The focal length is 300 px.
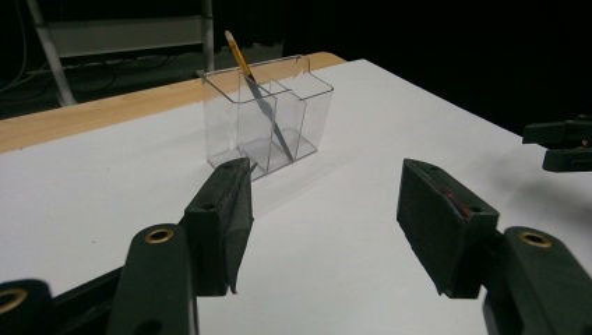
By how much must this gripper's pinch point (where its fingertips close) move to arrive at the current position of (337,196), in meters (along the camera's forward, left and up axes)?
(0.216, -0.035, -0.023)

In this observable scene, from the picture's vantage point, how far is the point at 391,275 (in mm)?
266

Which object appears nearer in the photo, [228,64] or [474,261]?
[474,261]

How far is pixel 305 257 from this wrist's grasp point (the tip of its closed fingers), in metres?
0.168

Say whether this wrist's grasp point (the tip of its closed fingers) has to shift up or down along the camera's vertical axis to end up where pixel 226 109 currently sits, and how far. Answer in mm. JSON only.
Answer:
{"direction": "up", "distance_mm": 58}

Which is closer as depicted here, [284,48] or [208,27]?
[284,48]

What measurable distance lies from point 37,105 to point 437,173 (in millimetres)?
1910

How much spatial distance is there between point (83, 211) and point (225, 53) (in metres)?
2.200

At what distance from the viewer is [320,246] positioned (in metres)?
0.277

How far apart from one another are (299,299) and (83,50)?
1.666 meters

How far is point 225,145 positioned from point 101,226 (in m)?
0.126

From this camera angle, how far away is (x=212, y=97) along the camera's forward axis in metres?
0.272

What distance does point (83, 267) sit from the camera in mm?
226

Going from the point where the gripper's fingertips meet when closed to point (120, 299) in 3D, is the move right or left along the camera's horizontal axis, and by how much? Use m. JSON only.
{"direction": "left", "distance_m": 0.039}

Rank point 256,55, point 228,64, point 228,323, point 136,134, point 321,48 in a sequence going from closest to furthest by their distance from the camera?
point 228,323 → point 136,134 → point 321,48 → point 228,64 → point 256,55

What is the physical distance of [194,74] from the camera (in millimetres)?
1926

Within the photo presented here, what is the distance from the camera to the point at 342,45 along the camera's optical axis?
1.149m

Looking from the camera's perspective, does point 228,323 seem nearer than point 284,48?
Yes

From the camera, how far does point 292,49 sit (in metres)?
1.461

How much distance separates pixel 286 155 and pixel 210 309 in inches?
6.93

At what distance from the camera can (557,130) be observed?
344 mm

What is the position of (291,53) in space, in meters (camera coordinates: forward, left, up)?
(1.477, 0.025, 0.557)

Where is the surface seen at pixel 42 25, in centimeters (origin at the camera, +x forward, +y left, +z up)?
(121.9, 102.7, 57.6)

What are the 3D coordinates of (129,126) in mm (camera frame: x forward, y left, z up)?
(365, 202, 50)

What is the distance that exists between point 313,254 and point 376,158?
6.93 inches

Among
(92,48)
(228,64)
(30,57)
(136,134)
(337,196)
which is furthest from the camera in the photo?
(228,64)

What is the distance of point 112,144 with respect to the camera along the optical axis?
1.104 ft
